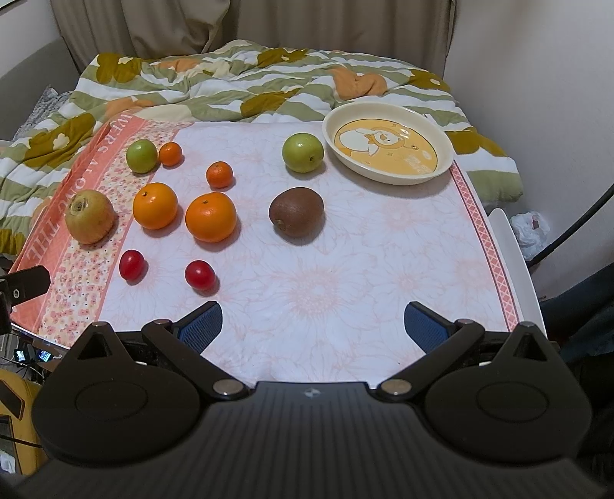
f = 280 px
How far from the point at column 319, row 378 is the point at column 82, row 239, in cm? Reply in plain English. distance from the point at column 82, row 239 to the point at column 319, row 378 is roughly 32.7cm
Could you estimate how far the point at column 282, row 137 is from the camera, in cm? Reply in plain English. Seen from the camera, the point at column 282, row 137 lies at a depth of 43.0cm.
For this image, determine the depth of the point at column 257, row 63. In cm, please. Reply in plain English. The distance between the lens and the point at column 257, row 63 is 103.8cm.
At what distance from the camera does the point at column 319, row 258 appear, in cm? Reply in plain English. The point at column 319, row 258 sits 30.4cm from the camera.
What's the length of the vector from the point at column 220, row 247 to the point at column 172, row 73, in cm? Reply in plain English. The straight-line distance between the point at column 220, row 247 and the point at column 172, row 73 is 101.3cm.
For this image, determine the depth of the point at column 220, row 247. In cm, please. Reply in plain English. The camera is separated from the point at column 220, row 247 by 30.9cm.
What's the camera's distance to the point at column 82, row 239, in cm? Reply in plain English. In this image, the depth of the point at column 82, row 239 is roughly 28.1cm.
How far away does the point at column 319, row 378 sit from the point where this was shot, in cm? Reply in plain English. The distance between the lens and the point at column 319, row 378 is 22.7cm.
